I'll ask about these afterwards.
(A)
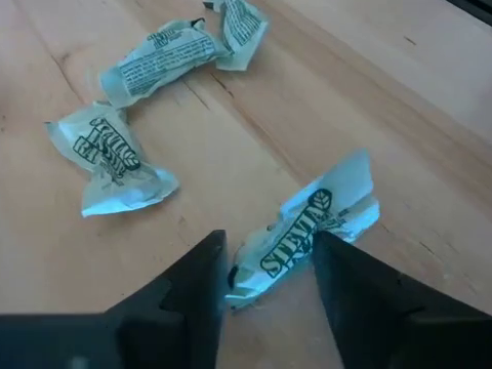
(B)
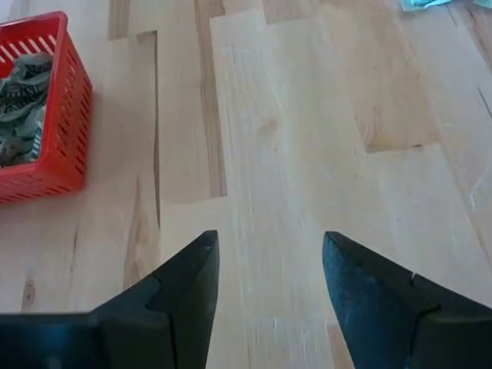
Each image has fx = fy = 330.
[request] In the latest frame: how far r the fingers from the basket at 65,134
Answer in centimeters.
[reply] about 15.1 cm
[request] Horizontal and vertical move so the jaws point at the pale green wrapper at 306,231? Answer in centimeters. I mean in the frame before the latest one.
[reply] right: 1.0 cm, then up: 0.8 cm
